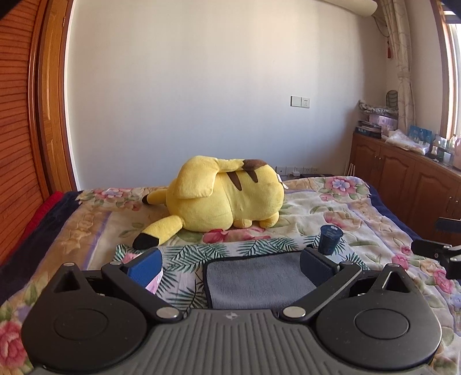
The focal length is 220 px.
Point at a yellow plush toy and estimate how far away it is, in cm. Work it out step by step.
Position in the image: (213, 193)
Endpoints: (198, 156), (210, 230)
Size in pixels = √((210 − 198)² + (230 − 156)²) = 75 px
True size ≈ 23.1 cm
Distance from the camera = focal length × true size / size in pixels = 220 × 23.1 / 75 = 67.8 cm
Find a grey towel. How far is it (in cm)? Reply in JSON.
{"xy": [266, 281], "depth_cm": 45.4}
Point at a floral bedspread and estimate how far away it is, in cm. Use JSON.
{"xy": [109, 218], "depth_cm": 66.7}
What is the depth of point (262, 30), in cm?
124.4
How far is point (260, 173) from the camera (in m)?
0.683
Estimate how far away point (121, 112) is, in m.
1.377
